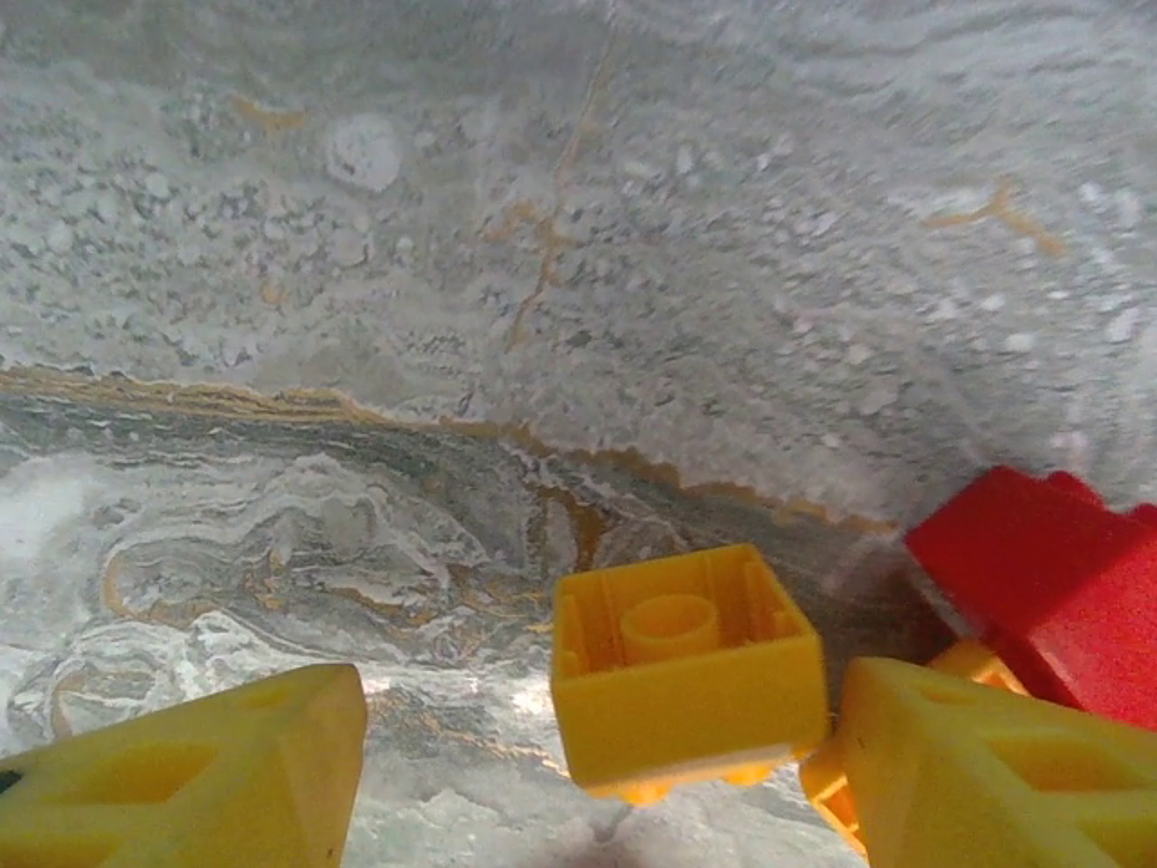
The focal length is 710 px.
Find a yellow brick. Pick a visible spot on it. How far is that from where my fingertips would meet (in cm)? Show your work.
Where the fingertips would meet: at (597, 701), depth ~ 9.3 cm
Yellow brick: at (684, 660), depth ~ 8.3 cm
Forward = object depth - fingertip depth = 8.3 - 9.3 = -1.0 cm
Right of the fingertips ~ 1.0 cm
Down from the fingertips ~ -0.9 cm
Total distance = sqrt(forward**2 + right**2 + down**2) = sqrt((-1.0)**2 + 1.0**2 + (-0.9)**2) = 1.7 cm
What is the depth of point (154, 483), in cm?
10.7
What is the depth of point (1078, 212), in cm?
10.2
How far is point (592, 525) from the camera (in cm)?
11.0
